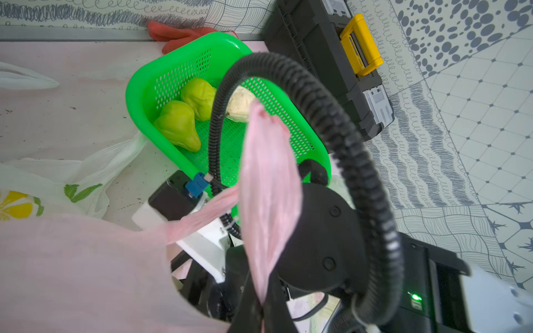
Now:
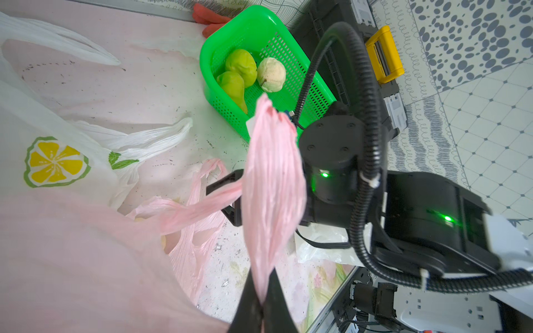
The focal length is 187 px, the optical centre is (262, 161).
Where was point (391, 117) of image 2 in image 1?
[373, 111]
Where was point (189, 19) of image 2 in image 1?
[146, 38]
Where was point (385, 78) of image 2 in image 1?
[364, 70]
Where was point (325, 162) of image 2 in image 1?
moved
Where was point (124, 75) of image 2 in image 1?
[74, 115]
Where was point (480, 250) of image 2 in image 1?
moved
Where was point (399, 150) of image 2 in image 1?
[391, 142]
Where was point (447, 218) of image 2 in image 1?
moved
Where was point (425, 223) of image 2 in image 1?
moved
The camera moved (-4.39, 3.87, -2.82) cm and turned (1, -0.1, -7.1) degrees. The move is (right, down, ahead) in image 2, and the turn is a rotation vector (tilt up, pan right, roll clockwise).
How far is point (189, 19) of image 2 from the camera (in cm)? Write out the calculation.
In image 1: (146, 38)
Lens distortion: small, but non-square pixels can throw off triangulation
Depth ≈ 41.1 cm
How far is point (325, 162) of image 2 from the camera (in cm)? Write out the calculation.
In image 1: it moved, so can't triangulate
Depth ≈ 13.9 cm
